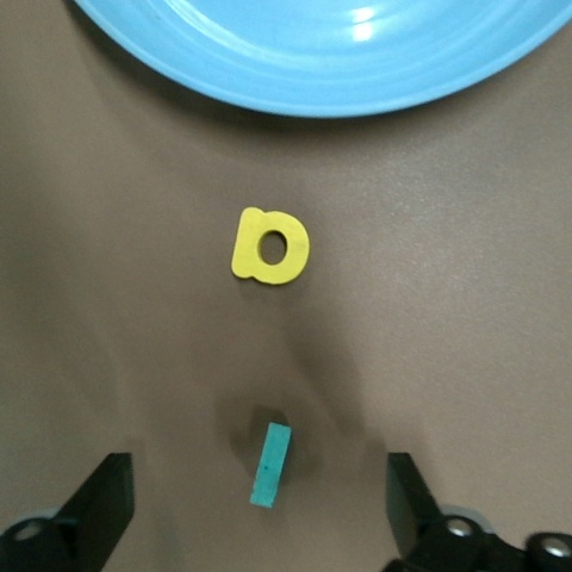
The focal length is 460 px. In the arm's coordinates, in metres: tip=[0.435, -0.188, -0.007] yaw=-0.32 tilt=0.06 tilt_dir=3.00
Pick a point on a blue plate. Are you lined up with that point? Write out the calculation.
Blue plate: pixel (308, 58)
Going straight down, the gripper lands at: (260, 465)
Offset right in the picture ≈ 0.018 m
Offset up in the picture ≈ 0.140 m
Picture right, in the arm's axes = (cos(yaw), sin(yaw)) = (cos(-0.32), sin(-0.32)) = (0.949, -0.315)
Picture up, in the arm's axes = (-sin(yaw), cos(yaw)) = (0.315, 0.949)
Move = offset right × picture right + offset up × picture up = 0.018 × (0.949, -0.315) + 0.140 × (0.315, 0.949) = (0.061, 0.127) m
Goal = tip + move = (0.435, -0.188) + (0.061, 0.127) = (0.496, -0.061) m
Length of the move = √(0.061² + 0.127²) = 0.141 m
Lined up (within 0.02 m)? 0.141 ≥ 0.02, so no
